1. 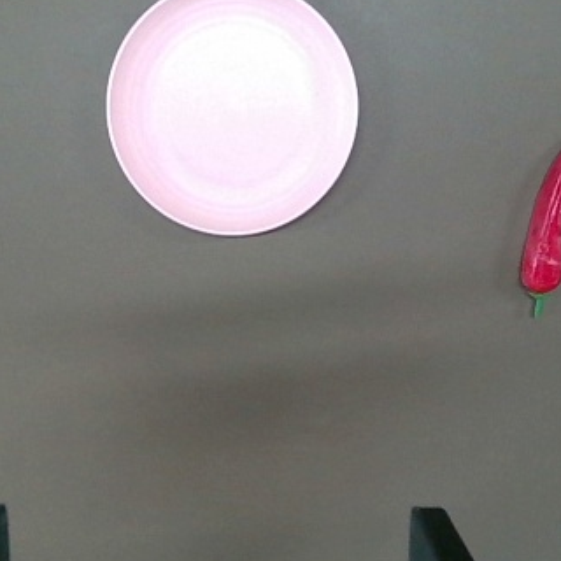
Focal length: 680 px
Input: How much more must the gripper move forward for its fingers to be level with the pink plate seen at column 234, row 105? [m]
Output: 0.399
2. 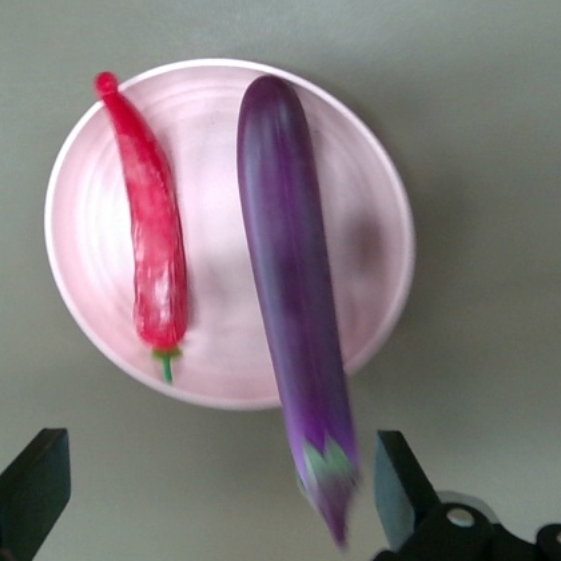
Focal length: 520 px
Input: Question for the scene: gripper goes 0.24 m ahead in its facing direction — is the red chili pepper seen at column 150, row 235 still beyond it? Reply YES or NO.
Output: NO
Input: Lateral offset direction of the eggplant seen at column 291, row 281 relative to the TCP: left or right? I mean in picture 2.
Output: right
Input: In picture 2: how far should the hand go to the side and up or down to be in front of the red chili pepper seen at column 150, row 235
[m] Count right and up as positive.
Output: -0.048, +0.057
